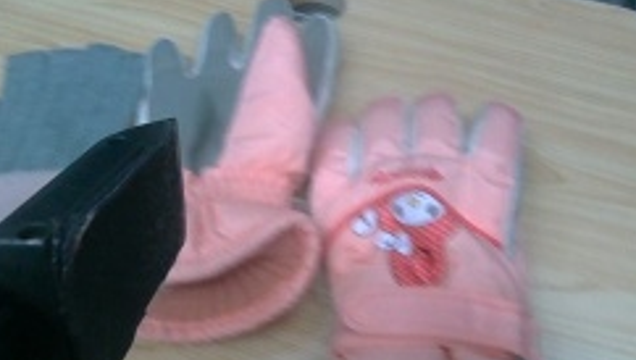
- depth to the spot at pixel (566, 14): 40 cm.
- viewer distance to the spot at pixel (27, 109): 33 cm.
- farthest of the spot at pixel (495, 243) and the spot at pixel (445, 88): The spot at pixel (445, 88).
